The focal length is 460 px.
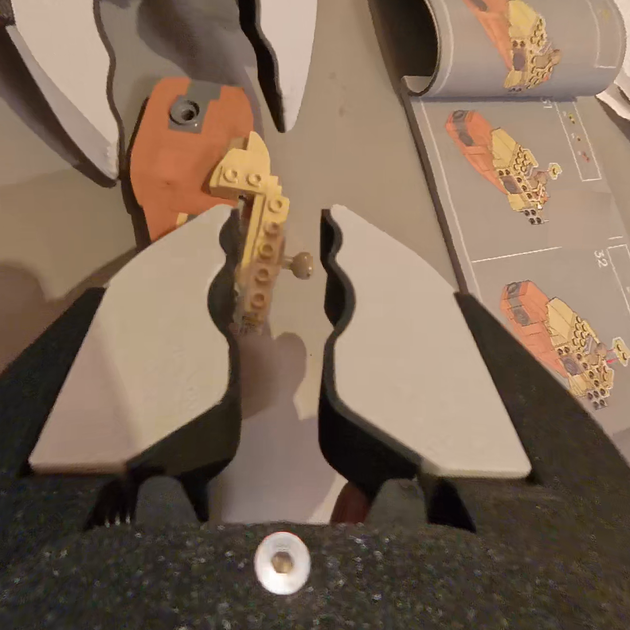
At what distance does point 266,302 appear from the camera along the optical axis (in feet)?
0.51

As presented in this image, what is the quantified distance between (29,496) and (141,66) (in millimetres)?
177

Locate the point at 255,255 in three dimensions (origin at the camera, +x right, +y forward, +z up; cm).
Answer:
(-2.1, 15.3, 2.1)

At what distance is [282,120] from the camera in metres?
0.17

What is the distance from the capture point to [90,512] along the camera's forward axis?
0.197 feet

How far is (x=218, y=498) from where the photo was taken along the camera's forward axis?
0.17 m

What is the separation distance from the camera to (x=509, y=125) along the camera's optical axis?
0.827 ft

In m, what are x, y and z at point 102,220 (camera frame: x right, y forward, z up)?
(-0.080, 0.164, 0.036)

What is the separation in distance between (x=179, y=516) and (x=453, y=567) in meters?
0.03

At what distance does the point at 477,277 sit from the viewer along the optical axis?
0.750 ft

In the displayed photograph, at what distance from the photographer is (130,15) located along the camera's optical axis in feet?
0.58

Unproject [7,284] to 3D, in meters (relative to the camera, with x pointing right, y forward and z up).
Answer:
(-0.105, 0.150, 0.011)

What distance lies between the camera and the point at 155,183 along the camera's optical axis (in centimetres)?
15.5

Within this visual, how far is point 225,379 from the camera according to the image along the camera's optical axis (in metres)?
0.08
